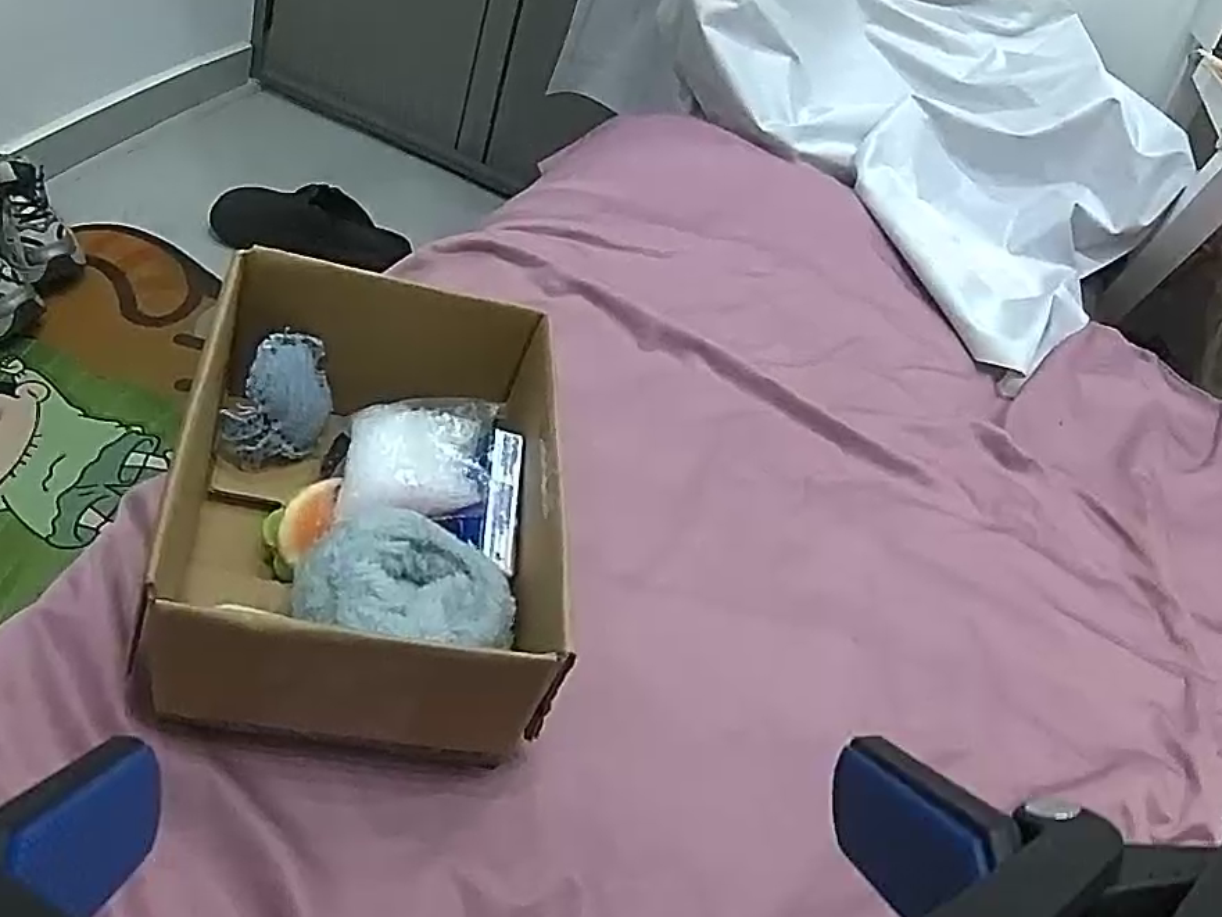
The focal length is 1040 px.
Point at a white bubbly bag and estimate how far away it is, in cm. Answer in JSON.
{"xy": [422, 457], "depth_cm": 43.7}
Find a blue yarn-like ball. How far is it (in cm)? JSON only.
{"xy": [279, 397], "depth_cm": 45.9}
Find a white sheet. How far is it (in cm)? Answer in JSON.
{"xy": [873, 47], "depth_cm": 88.8}
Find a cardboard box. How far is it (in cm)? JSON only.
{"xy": [346, 686], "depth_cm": 35.9}
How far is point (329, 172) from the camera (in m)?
1.525
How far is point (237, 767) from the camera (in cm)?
38.7
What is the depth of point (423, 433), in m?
0.445
